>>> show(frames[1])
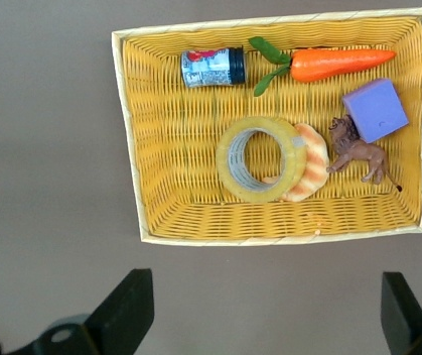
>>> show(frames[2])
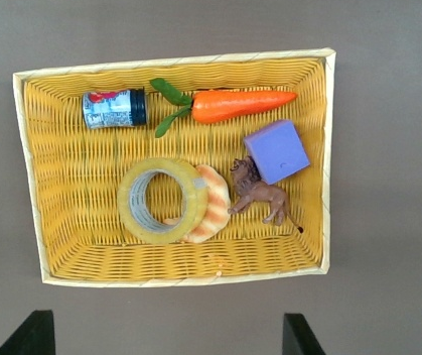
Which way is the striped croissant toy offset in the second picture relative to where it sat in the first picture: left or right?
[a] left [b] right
[a]
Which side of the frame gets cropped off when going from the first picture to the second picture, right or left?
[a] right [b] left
[b]
